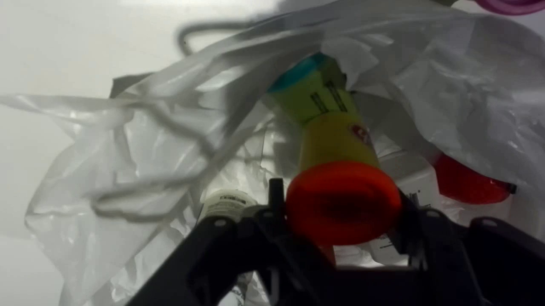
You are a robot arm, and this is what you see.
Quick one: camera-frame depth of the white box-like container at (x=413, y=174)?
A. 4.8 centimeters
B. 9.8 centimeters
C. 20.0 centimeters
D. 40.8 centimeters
C. 20.0 centimeters
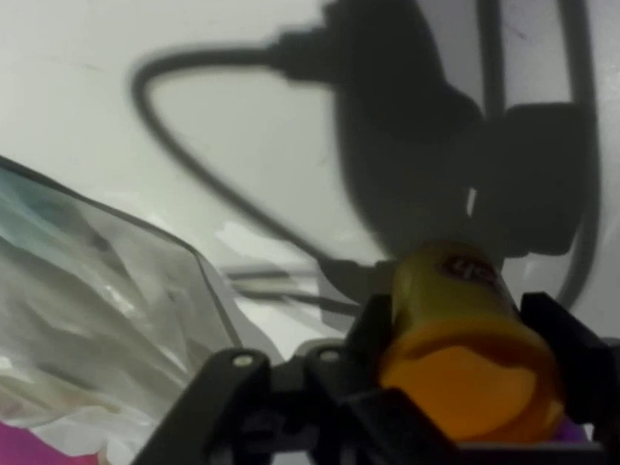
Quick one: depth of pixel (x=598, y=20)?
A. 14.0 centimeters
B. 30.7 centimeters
A. 14.0 centimeters
